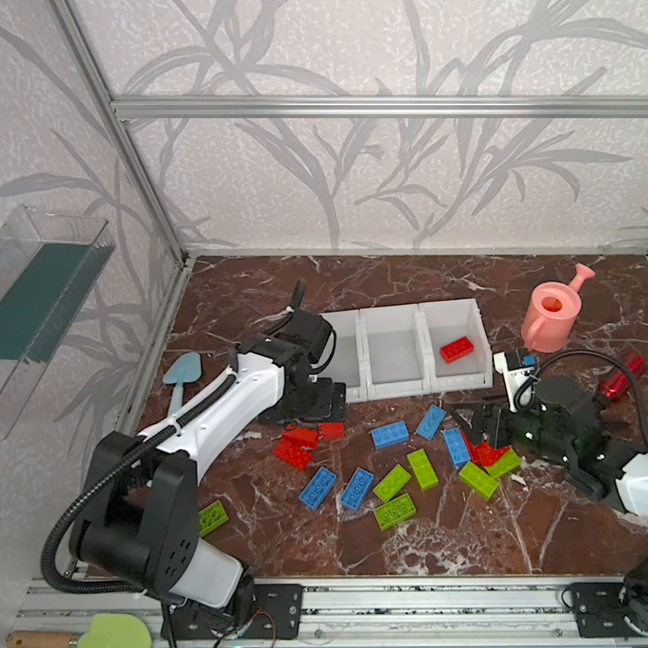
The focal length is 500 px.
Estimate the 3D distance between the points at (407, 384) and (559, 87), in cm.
63.5
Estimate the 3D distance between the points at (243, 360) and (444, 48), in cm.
66.1
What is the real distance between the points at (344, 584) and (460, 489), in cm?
24.1
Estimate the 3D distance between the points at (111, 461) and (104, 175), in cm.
73.7
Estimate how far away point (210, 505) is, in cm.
83.6
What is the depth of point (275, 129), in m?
1.019
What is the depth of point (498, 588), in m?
0.781
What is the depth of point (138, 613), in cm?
76.5
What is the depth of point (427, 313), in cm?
101.0
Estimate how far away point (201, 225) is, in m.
1.210
